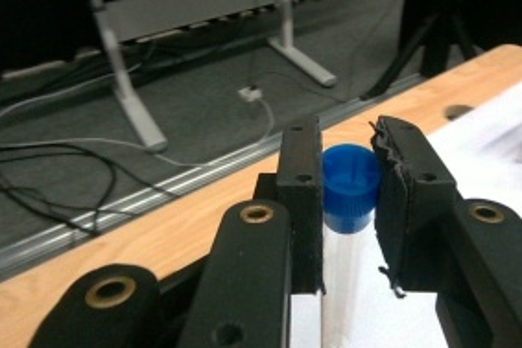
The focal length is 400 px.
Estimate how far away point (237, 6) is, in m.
1.71
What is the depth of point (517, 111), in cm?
49.5
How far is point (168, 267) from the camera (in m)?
0.34
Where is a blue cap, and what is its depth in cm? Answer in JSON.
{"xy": [349, 185], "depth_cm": 9.5}
